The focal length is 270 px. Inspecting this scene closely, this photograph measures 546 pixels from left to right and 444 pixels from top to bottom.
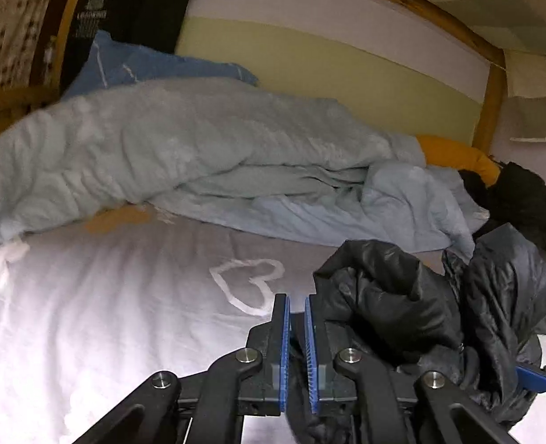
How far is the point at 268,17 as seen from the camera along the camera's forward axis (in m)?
0.815

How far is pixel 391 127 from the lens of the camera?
1.040m

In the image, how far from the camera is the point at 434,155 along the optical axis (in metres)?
0.925

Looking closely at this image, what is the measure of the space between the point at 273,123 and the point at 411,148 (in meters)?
0.483

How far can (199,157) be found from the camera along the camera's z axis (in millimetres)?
549

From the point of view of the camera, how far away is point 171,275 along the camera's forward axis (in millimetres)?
359

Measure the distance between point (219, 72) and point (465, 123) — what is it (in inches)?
45.68

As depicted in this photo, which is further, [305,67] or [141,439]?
[305,67]

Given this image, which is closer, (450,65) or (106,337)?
(106,337)

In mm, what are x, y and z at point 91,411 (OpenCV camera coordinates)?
(-160, 157, 152)

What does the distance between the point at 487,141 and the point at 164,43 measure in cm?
152.2

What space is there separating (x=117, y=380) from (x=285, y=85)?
1.006 meters

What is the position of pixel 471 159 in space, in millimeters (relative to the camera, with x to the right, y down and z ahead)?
(834, -278, 917)

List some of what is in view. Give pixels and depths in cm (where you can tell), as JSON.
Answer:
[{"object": "black fuzzy garment", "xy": [539, 205]}, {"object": "dark puffer jacket", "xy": [402, 303], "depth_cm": 14.8}, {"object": "pale bed sheet", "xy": [72, 312], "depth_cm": 23.9}]

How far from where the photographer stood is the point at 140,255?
1.238ft

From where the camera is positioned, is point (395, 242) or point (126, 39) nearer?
point (395, 242)

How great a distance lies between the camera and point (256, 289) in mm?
378

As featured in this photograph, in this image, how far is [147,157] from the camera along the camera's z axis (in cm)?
51.1
